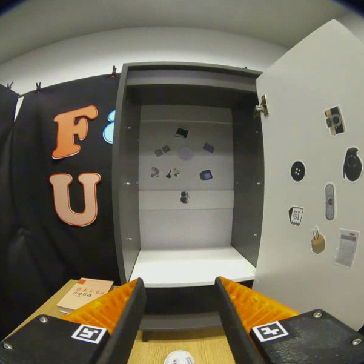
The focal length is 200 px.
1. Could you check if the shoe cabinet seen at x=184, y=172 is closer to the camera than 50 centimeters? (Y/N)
N.
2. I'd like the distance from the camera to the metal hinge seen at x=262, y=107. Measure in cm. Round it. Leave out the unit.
42
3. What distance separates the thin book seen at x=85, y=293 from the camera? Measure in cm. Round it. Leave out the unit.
55
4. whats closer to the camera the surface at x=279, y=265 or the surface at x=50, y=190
surface at x=279, y=265
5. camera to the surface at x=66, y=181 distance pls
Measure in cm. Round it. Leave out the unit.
81
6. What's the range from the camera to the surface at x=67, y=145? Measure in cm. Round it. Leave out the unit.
82
